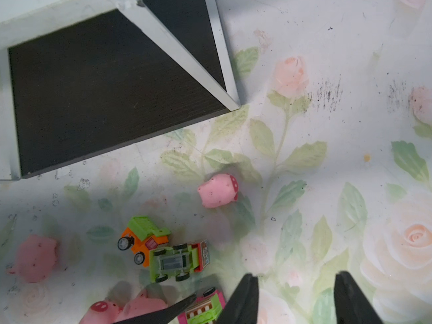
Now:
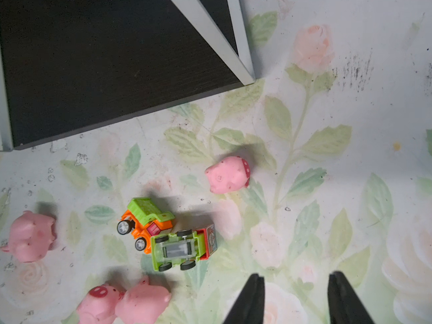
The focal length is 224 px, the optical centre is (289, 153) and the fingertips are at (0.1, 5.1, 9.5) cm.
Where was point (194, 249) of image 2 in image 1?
[189, 261]
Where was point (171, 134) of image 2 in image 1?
[167, 157]
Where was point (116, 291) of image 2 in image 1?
[115, 305]
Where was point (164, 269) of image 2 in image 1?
[160, 280]
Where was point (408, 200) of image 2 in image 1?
[380, 205]
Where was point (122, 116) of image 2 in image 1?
[122, 143]
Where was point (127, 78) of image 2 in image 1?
[127, 109]
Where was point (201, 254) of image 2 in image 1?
[195, 267]
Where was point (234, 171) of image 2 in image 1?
[223, 186]
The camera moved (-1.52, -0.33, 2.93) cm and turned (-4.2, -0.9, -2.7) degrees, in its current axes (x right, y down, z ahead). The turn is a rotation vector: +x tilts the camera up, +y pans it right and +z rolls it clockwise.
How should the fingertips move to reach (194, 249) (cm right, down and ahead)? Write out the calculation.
In image 1: (189, 261)
Lens distortion: small, but non-square pixels can throw off triangulation
Estimated depth ~ 20.7 cm
Right of the camera ~ -8.8 cm
Down from the camera ~ 8.3 cm
From the fingertips = (right, down, depth) - fingertips = (-8.8, 8.3, 20.7) - (0.1, 5.1, 9.5) = (-8.9, 3.2, 11.2) cm
Would the fingertips close on that exact spot? no
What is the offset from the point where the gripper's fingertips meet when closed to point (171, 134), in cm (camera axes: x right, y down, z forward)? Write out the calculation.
In image 1: (167, 157)
Lens distortion: small
Without the rotation = (167, 157) rotated by (4.2, 0.9, 2.7) degrees = (172, 135)
Disparity in x = 172 - 171 = 1 px, too small to triangulate
Estimated depth ~ 24.8 cm
Right of the camera ~ -13.1 cm
Down from the camera ~ -1.9 cm
From the fingertips = (right, down, depth) - fingertips = (-13.1, -1.9, 24.8) - (0.1, 5.1, 9.5) = (-13.2, -7.0, 15.3) cm
Would the fingertips close on that exact spot? no
